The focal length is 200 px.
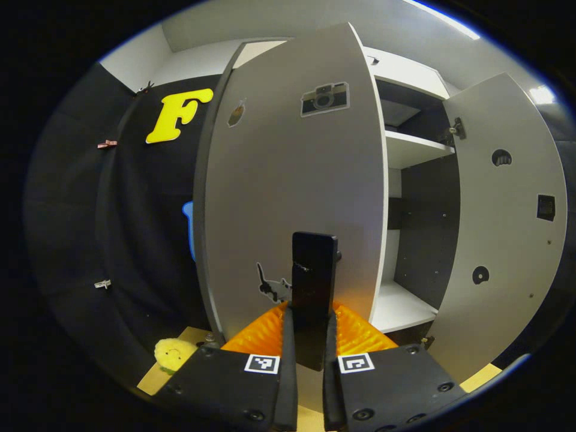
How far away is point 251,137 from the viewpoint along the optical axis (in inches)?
6.26

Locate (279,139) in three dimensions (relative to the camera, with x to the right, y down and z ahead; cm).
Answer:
(-0.8, -7.1, 14.7)

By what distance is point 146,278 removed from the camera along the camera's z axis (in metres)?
0.575

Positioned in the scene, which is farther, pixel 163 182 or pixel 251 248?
pixel 163 182

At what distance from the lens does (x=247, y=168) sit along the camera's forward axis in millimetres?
159

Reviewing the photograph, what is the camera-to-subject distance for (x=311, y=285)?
0.373ft

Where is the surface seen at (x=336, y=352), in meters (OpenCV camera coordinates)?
(0.022, 0.076, 0.069)

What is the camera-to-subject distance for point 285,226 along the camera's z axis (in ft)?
0.482

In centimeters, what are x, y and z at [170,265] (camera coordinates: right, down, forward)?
(-43.6, 20.0, 58.7)

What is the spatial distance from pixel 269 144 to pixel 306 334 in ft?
0.557

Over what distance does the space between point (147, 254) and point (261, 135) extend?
705mm

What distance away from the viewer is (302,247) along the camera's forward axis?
11.6cm

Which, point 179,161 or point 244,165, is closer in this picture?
point 244,165

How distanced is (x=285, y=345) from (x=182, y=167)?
649 mm

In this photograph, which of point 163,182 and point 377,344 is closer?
point 377,344

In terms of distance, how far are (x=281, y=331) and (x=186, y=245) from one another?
0.600m

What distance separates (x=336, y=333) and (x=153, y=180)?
2.355 ft

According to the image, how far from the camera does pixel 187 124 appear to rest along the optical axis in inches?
21.25

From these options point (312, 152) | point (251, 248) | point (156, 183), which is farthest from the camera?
point (156, 183)

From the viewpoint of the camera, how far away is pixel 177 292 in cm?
59.2

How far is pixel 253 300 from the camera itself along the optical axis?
0.540 feet

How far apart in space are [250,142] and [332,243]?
122 millimetres

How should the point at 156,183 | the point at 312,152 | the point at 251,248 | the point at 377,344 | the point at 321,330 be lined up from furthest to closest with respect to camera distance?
1. the point at 156,183
2. the point at 251,248
3. the point at 312,152
4. the point at 321,330
5. the point at 377,344
